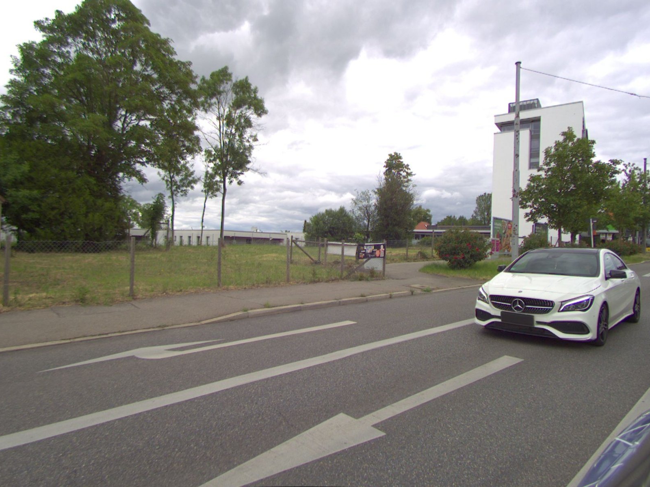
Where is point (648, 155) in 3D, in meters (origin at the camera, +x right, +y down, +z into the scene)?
(37.47, -9.82, 48.69)

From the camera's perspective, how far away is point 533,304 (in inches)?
246

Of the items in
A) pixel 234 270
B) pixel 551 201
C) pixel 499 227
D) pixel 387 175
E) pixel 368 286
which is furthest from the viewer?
pixel 387 175

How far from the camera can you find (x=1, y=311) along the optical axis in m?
6.96

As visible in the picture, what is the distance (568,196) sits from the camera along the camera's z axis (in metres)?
26.4

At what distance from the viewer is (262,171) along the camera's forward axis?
33.9m

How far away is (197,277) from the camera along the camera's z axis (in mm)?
12264

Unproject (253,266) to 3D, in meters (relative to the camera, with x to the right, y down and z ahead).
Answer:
(-2.84, 0.87, 15.81)

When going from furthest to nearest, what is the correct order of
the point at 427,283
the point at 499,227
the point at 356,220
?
the point at 356,220
the point at 499,227
the point at 427,283

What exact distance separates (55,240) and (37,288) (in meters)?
13.5

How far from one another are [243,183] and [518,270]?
27191 mm

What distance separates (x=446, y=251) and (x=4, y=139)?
22.8 m

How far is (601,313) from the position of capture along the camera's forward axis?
5.96 meters

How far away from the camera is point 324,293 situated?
1024cm

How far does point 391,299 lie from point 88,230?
1841 centimetres

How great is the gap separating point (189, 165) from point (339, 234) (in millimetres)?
24211

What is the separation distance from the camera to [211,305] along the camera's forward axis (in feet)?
27.1

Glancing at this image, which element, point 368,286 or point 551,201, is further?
point 551,201

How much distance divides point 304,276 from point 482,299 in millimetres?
6468

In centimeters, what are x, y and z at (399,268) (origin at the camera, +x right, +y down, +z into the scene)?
(346, 111, 1913)

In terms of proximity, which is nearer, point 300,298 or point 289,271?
point 300,298

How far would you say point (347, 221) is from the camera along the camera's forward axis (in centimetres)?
5587
